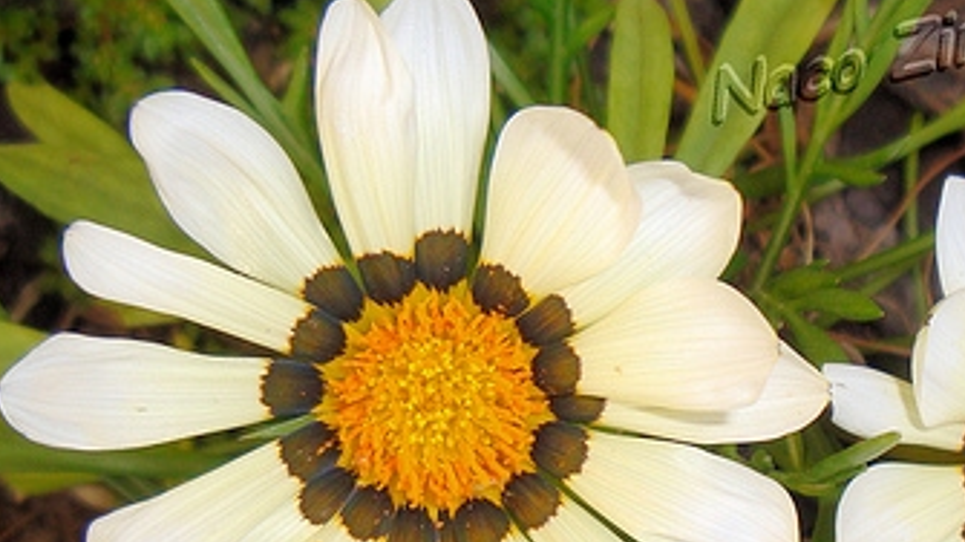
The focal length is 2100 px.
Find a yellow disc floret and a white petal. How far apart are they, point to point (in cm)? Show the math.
Yellow disc floret: at (433, 399), depth ≈ 18.1 cm
White petal: at (128, 393), depth ≈ 17.5 cm
Difference in the image plane ≈ 2.5 cm
Depth difference = 18.1 - 17.5 = 0.6 cm
Straight-line distance = √(difference in the image plane² + depth difference²) = √(2.5² + 0.6²) = 2.6 cm
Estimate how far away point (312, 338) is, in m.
0.184
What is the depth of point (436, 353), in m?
0.183
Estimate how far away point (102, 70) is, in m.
0.243
